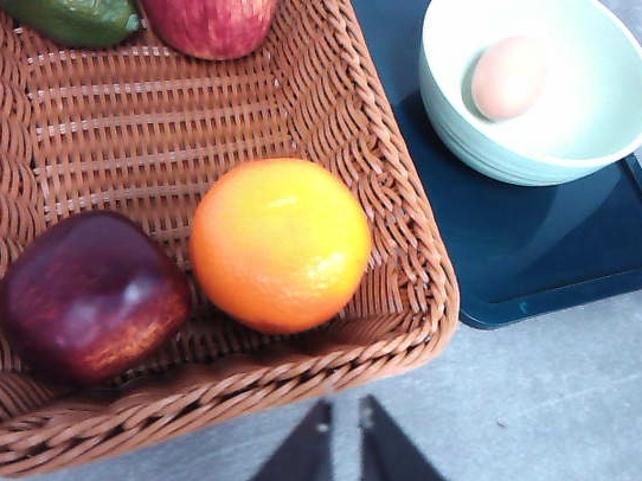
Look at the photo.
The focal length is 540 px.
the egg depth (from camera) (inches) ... 13.0
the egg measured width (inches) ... 1.9
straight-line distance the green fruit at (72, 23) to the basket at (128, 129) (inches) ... 2.1
